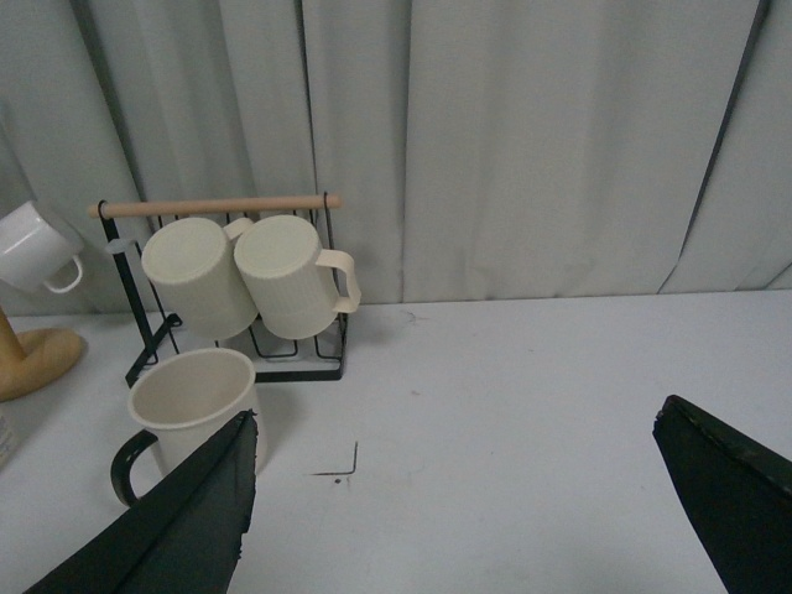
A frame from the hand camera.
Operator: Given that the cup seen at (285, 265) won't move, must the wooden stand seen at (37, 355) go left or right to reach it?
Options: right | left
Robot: right
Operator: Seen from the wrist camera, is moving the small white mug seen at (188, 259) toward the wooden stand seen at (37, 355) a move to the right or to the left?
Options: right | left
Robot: left
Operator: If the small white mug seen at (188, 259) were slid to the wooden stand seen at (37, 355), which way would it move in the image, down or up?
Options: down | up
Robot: down
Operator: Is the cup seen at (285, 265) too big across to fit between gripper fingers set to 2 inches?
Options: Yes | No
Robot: Yes
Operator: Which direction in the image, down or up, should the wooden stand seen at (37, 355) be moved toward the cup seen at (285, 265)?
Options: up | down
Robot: up
